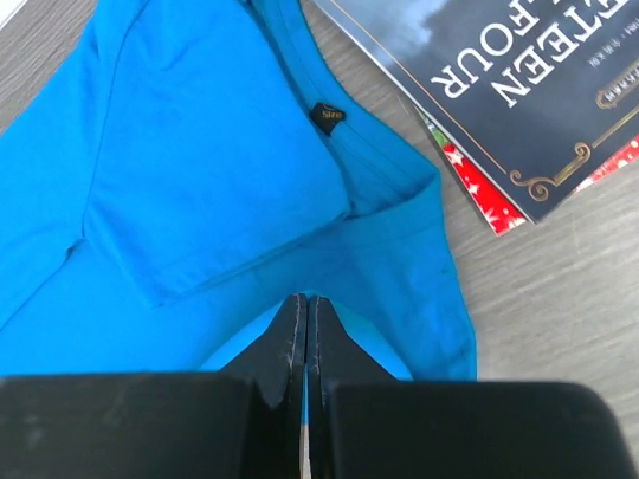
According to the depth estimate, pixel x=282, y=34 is 26.5 centimeters from the camera.
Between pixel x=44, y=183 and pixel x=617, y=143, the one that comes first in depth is pixel x=617, y=143.
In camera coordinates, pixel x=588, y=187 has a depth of 23.1 centimeters.
